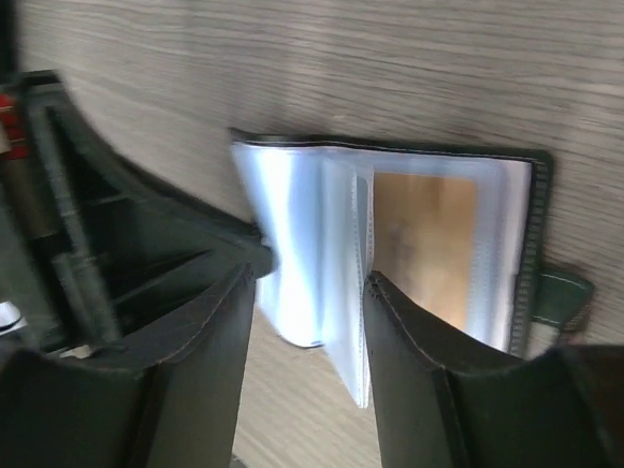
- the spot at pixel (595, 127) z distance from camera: 12.8 cm
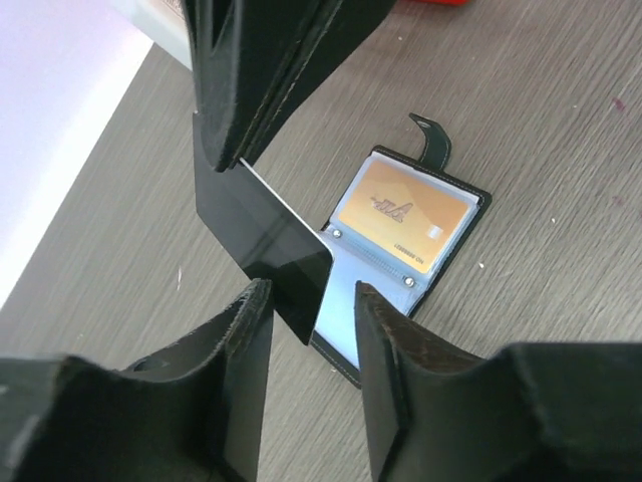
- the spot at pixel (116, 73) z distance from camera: 59.9 cm
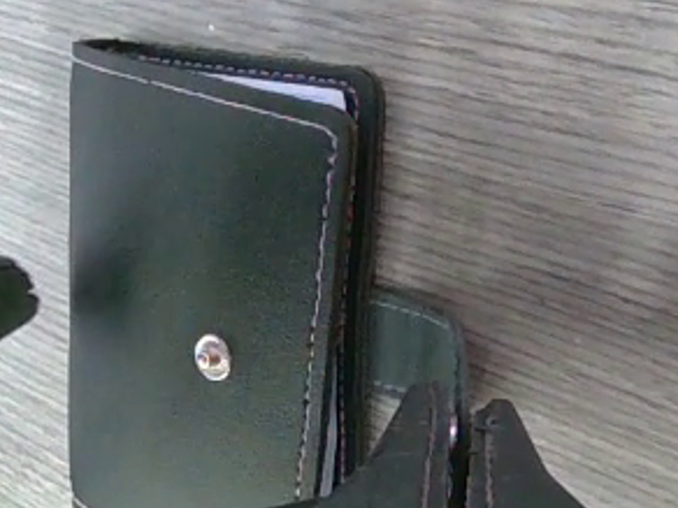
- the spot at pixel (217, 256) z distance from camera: 17.8 cm
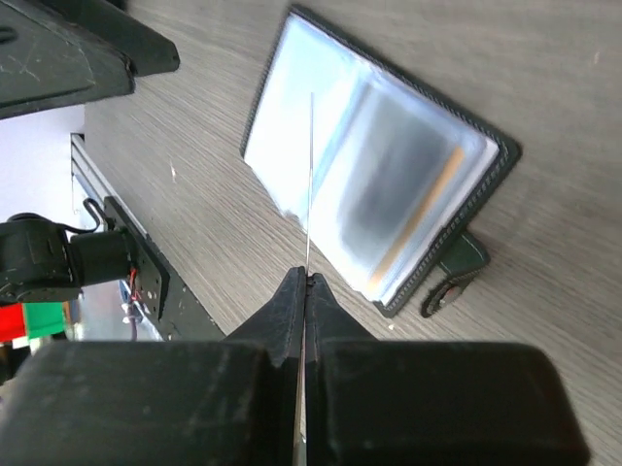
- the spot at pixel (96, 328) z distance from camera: 69.8 cm
